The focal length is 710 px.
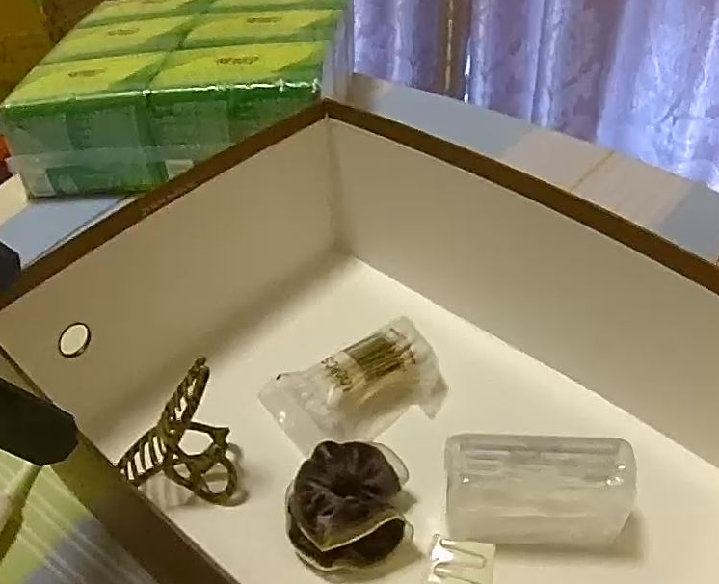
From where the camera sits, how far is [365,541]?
1.025ft

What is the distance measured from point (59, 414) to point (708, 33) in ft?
4.569

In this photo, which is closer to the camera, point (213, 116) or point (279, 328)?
point (279, 328)

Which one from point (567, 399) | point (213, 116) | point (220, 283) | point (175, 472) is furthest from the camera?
point (213, 116)

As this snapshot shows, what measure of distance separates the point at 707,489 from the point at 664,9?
1.217m

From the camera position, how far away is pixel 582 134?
1529 millimetres

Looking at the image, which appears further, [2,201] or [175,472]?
[2,201]

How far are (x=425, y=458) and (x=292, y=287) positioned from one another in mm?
158

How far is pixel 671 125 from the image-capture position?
1.390m

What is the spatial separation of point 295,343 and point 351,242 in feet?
0.290

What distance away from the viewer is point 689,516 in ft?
1.081

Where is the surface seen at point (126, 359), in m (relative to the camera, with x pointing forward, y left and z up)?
(0.390, 0.131, -0.035)

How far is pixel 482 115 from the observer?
650 millimetres

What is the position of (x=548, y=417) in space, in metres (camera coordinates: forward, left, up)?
(0.383, -0.104, -0.067)

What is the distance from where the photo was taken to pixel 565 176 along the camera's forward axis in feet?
1.876

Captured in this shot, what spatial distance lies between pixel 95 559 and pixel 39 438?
0.171 m

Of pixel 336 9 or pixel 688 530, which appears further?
pixel 336 9

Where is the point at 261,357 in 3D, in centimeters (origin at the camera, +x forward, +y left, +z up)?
(42.8, 5.8, -3.8)

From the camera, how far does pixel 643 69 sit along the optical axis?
1.369 meters

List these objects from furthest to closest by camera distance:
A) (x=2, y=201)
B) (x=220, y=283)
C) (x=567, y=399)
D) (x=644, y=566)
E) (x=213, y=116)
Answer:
(x=2, y=201), (x=213, y=116), (x=220, y=283), (x=567, y=399), (x=644, y=566)

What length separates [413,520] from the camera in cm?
33.7

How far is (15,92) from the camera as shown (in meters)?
0.532

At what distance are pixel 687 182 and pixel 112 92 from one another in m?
0.469
